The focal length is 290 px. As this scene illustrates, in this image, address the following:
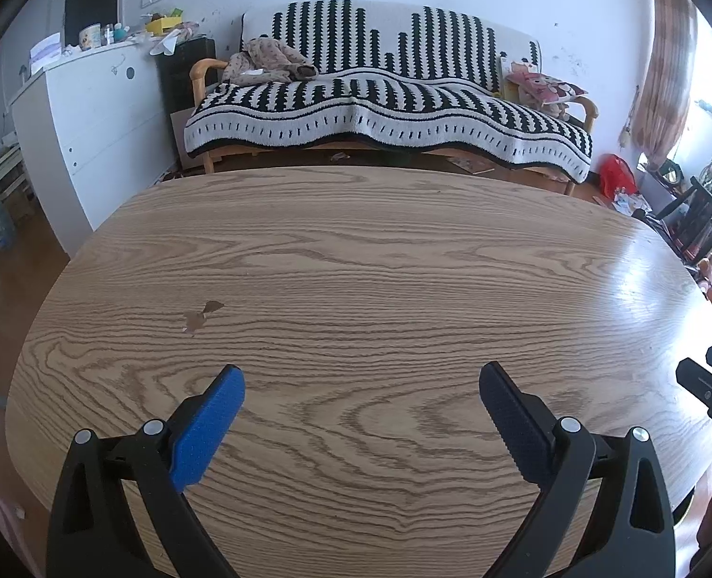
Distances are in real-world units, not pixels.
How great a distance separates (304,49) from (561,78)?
1.500 metres

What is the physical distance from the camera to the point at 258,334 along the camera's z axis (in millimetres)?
224

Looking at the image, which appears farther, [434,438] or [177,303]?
[177,303]

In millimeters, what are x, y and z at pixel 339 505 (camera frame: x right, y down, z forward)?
(-10, 132, 142)

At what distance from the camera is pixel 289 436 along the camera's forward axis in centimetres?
17.1

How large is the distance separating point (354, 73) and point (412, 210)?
1.167m

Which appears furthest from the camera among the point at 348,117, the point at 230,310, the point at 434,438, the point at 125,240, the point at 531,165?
the point at 531,165

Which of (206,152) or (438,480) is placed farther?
(206,152)

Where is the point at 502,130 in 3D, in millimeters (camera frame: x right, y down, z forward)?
(525, -569, 834)

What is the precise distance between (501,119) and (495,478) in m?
1.087

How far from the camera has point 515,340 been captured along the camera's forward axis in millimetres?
225

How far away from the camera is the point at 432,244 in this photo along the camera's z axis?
12.06 inches

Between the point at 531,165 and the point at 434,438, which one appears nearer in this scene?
the point at 434,438

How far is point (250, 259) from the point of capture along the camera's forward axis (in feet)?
0.926

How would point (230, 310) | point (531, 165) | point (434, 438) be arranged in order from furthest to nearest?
point (531, 165) > point (230, 310) > point (434, 438)

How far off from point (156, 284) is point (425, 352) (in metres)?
0.271

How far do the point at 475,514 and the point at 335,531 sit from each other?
8.9 cm

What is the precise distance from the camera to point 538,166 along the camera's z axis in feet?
3.037

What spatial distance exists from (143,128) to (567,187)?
6.866ft

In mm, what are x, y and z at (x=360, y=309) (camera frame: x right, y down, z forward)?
(4, 17, 245)

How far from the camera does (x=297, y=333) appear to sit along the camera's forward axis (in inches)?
8.91

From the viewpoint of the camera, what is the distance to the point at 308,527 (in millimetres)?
130

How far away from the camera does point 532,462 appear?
0.061 metres
